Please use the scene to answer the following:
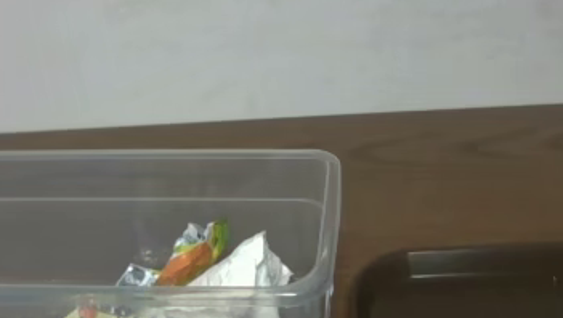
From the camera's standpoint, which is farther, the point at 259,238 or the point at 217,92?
the point at 217,92

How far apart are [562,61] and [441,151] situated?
20.4 centimetres

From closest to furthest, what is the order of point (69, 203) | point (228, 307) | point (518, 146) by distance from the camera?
point (228, 307), point (69, 203), point (518, 146)

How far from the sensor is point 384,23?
0.572 meters

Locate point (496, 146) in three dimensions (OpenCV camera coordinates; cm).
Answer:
(22.0, -1.2, 51.7)

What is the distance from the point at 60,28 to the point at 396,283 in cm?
45.9

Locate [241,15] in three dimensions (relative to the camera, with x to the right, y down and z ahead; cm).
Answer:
(-4.1, -15.3, 57.6)

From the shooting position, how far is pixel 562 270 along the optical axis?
0.339 metres

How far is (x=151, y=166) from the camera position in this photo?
33.9 centimetres

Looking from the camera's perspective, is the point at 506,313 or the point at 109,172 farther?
the point at 109,172

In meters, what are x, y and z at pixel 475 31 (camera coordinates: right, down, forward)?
(0.216, -0.141, 0.571)

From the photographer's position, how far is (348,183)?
1.559 ft

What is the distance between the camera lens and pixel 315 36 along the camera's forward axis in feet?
1.911

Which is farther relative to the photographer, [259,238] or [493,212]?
[493,212]

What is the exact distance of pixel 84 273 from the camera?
1.263ft

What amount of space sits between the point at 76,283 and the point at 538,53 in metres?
0.527

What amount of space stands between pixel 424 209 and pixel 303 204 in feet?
0.479

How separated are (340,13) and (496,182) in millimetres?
247

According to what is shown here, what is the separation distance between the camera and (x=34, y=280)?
1.299 feet

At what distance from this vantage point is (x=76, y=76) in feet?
2.022

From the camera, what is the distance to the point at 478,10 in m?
0.561

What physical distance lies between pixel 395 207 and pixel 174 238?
0.184 metres

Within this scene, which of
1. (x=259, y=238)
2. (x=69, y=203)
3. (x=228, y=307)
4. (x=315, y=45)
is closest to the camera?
(x=228, y=307)
